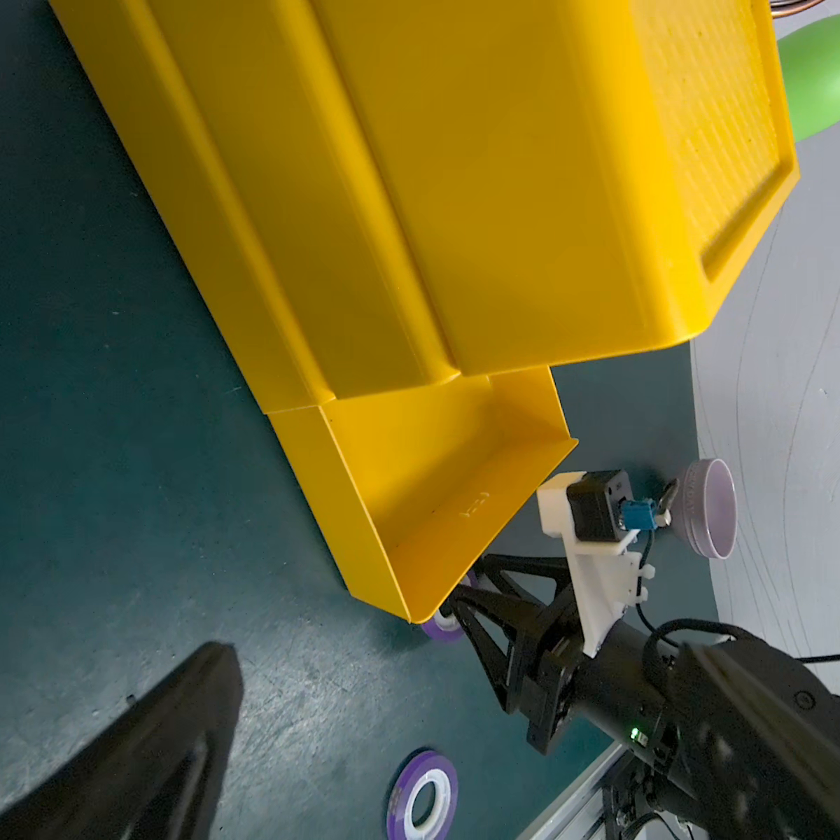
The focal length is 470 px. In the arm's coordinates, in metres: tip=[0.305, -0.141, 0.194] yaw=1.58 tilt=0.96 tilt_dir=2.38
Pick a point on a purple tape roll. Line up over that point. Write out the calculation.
Purple tape roll: at (430, 768)
Where the gripper would land: (190, 569)
Gap right in the picture ≈ 0.151 m
Gap up in the picture ≈ -0.133 m
Picture right, in the arm's axes = (cos(yaw), sin(yaw)) = (cos(1.58), sin(1.58)) = (-0.009, 1.000)
Picture up, in the arm's axes = (-sin(yaw), cos(yaw)) = (-1.000, -0.009)
Move = gap right · picture right + gap up · picture up = 0.151 · (-0.009, 1.000) + (-0.133) · (-1.000, -0.009) = (0.132, 0.152) m
New position = tip + move = (0.305, -0.141) + (0.132, 0.152) = (0.437, 0.011) m
Distance to move = √(0.132² + 0.152²) = 0.201 m
Already lined up (within 0.02 m)? 0.201 ≥ 0.02, so no
